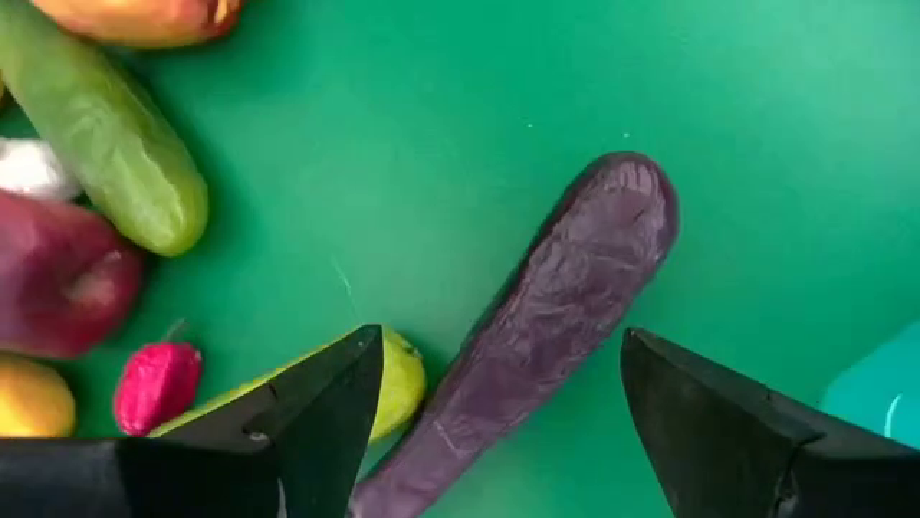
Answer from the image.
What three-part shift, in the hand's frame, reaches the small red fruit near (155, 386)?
0.132 meters left, then 0.053 meters down, then 0.057 meters forward
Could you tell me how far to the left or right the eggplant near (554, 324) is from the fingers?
0.018 meters right
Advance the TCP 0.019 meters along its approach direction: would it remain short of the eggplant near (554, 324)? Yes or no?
yes
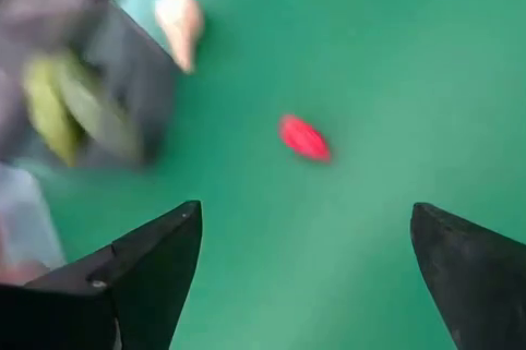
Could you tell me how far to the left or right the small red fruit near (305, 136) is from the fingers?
0.020 meters right
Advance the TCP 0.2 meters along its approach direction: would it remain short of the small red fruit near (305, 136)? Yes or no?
no
